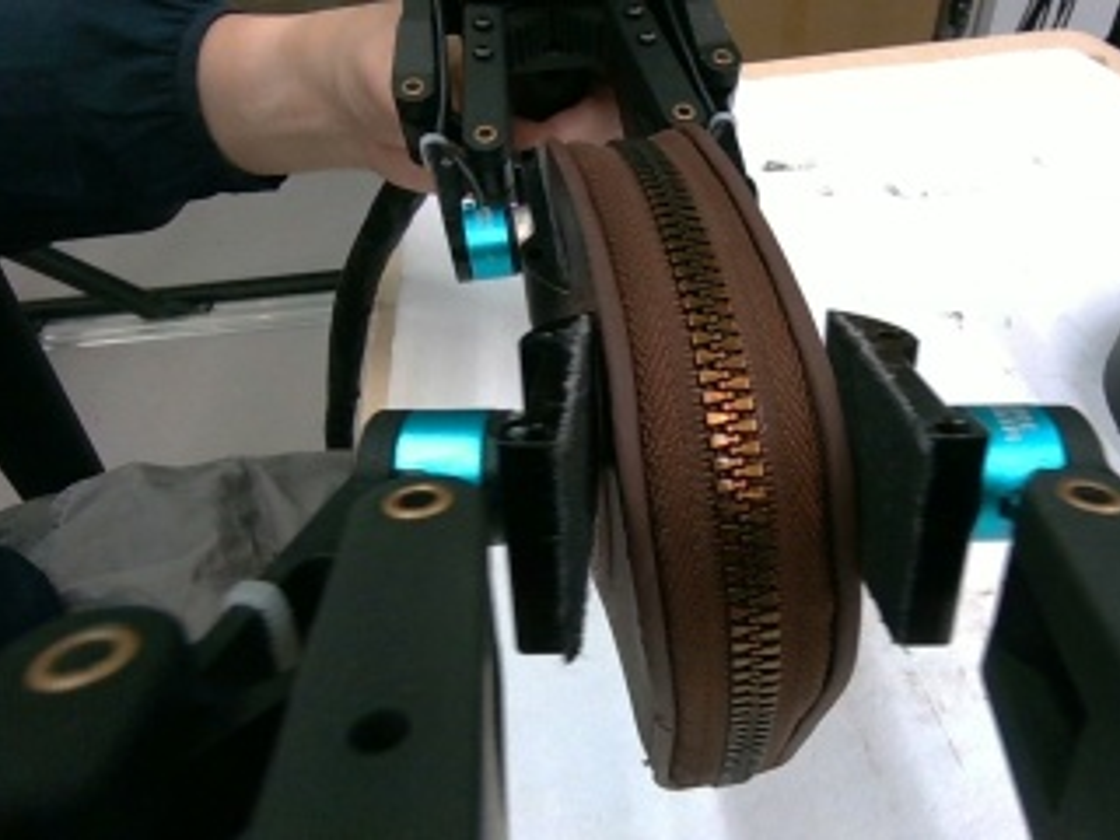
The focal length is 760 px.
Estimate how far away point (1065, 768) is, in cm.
6.4
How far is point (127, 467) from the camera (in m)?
0.374
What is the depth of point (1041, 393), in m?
0.311
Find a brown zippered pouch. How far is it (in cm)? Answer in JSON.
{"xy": [726, 554], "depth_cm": 9.3}
